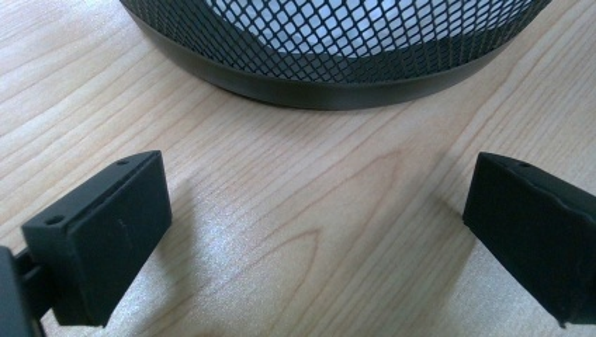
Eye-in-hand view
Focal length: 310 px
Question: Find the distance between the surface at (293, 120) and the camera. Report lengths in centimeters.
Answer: Maybe 15.0 cm.

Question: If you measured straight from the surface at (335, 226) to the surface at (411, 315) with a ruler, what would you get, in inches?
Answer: I'd say 1.8 in.

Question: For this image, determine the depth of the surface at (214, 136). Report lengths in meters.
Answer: Roughly 0.145 m.

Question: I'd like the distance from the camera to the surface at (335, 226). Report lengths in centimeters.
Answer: It's about 13.3 cm away.

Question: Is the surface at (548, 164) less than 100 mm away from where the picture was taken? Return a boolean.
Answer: false

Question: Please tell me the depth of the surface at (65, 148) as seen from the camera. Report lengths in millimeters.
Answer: The camera is 138 mm from the surface at (65, 148).

